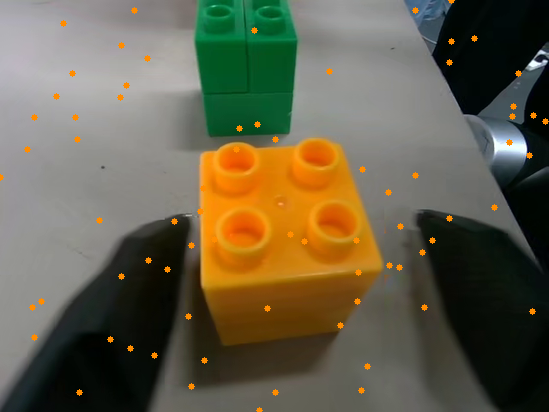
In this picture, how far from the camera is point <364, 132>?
about 0.128 m
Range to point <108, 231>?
about 0.098 m
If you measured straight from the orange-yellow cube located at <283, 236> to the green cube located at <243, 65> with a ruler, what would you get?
about 0.062 m
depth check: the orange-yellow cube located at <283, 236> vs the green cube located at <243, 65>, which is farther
the green cube
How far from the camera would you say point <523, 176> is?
about 0.271 m
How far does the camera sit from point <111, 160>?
about 0.114 m
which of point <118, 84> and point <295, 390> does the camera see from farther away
point <118, 84>
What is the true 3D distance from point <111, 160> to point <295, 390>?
about 0.092 m
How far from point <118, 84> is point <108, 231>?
about 0.072 m
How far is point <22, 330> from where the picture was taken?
about 0.081 m
